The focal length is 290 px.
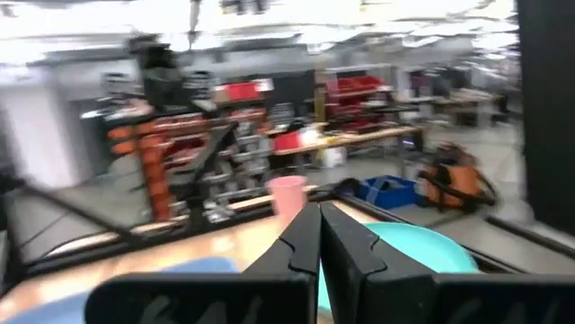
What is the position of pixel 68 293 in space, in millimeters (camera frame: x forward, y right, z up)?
(510, -392, -232)

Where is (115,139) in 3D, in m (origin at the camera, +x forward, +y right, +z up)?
(2.467, -1.488, 0.198)

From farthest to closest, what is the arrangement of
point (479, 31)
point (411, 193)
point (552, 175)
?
point (479, 31) > point (411, 193) > point (552, 175)

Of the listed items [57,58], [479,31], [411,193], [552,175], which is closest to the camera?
[552,175]

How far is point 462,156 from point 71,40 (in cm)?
529.7

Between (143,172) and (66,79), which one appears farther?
(66,79)

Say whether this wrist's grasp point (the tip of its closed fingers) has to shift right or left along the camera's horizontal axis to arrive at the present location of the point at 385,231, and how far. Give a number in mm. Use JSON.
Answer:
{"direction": "right", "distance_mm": 164}

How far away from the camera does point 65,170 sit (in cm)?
455.0

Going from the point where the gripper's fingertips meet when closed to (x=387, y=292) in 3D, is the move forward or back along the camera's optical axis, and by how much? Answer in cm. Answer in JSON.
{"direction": "back", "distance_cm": 6.0}

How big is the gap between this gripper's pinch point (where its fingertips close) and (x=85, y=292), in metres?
0.522

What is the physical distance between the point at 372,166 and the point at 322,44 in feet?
8.074

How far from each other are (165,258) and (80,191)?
492.6 cm

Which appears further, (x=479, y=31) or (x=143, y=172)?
(x=479, y=31)

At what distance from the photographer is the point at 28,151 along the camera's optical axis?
442.6cm

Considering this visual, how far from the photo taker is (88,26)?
402.4 centimetres

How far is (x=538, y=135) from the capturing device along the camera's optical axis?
7.061 ft

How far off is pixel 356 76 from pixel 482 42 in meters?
2.328

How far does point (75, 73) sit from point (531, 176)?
5730 millimetres

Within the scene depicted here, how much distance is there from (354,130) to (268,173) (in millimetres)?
1094

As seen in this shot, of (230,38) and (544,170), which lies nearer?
(544,170)

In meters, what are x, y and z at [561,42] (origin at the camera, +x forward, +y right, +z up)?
(1.884, 1.786, 0.787)

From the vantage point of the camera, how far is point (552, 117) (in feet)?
6.580

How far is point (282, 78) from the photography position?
16.604ft

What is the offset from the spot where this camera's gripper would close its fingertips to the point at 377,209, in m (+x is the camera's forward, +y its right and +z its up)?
(0.539, 0.188, -0.084)

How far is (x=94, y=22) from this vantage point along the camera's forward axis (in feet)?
13.210

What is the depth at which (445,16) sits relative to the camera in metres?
5.047

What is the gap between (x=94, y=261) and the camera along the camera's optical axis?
621mm
